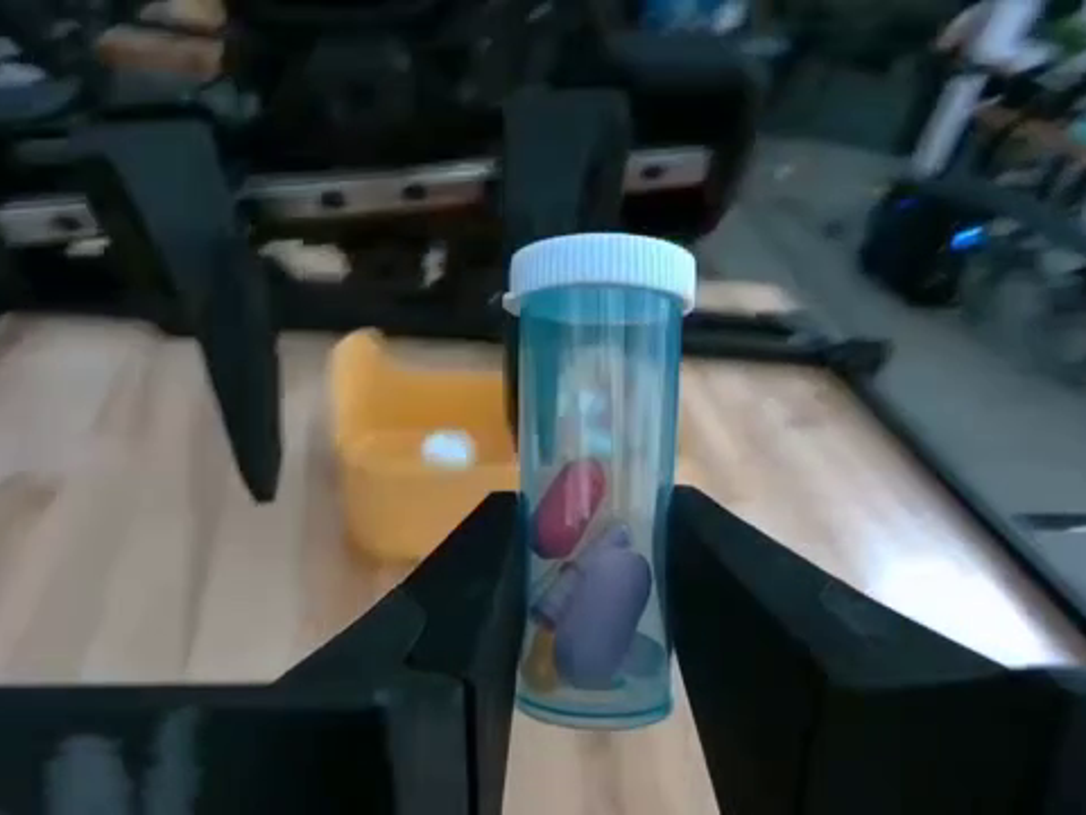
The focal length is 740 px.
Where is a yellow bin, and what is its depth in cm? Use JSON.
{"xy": [410, 499], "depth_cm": 38.2}
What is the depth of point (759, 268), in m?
3.371
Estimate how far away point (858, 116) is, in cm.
457.5
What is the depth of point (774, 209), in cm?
424.6
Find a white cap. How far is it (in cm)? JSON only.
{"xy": [596, 259], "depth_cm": 9.2}
